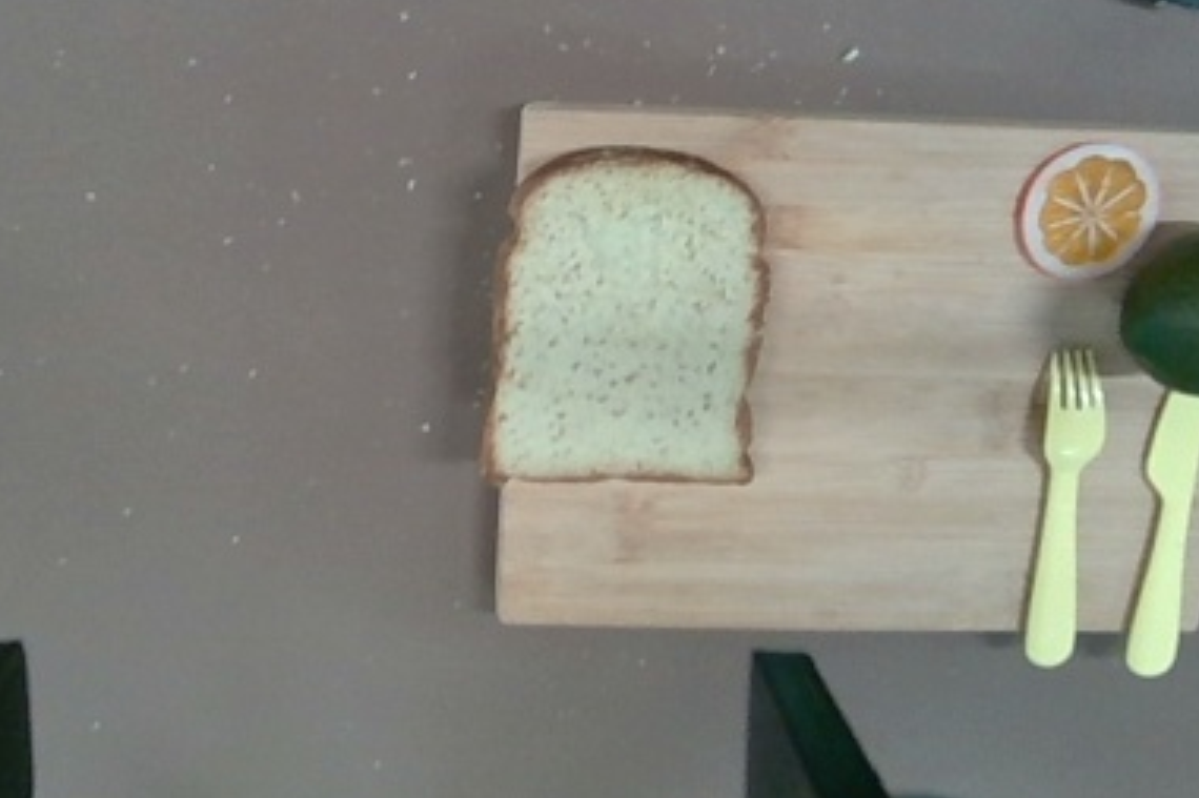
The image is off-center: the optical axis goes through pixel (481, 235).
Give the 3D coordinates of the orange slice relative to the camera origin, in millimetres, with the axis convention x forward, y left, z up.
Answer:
(493, -248, 16)
